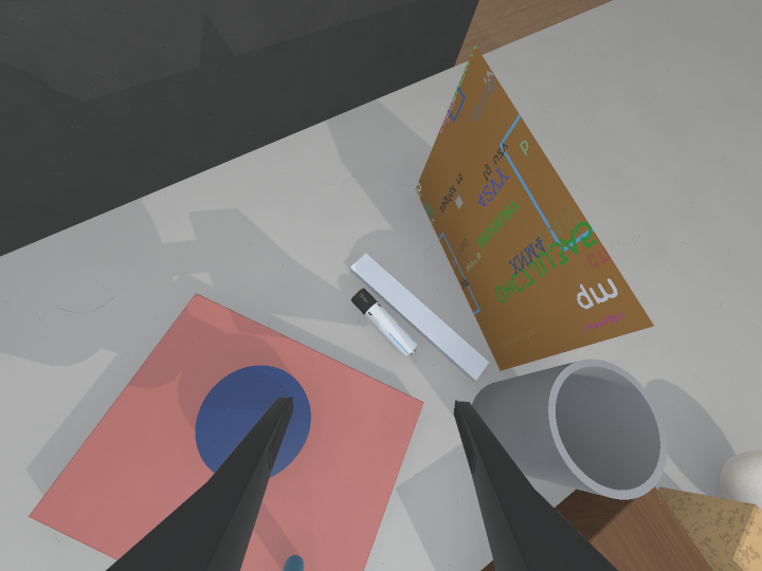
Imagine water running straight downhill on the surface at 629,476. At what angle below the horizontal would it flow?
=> 90°
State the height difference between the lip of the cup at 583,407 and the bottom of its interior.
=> 67 mm
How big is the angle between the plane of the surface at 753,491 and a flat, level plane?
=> 79°
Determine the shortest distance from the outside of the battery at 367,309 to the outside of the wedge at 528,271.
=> 42 mm
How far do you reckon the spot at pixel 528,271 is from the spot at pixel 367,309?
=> 83 mm
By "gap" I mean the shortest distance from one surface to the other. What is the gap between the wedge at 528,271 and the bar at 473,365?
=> 6 mm
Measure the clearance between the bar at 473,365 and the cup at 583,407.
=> 6 mm
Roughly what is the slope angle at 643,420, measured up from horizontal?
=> 90°
